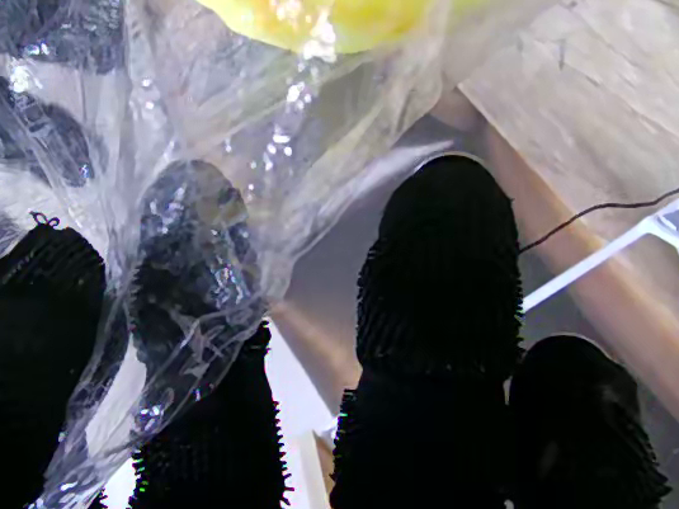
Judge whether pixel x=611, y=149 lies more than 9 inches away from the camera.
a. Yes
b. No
a
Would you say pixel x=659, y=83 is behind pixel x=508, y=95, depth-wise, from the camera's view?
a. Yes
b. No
b
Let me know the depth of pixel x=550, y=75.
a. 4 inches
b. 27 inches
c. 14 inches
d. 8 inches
c
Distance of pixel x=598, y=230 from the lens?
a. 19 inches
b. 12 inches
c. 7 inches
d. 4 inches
a
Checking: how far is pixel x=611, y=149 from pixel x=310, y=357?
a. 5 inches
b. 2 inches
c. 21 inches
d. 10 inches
d
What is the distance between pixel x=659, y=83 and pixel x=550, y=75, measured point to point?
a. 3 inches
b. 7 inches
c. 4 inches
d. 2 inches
c
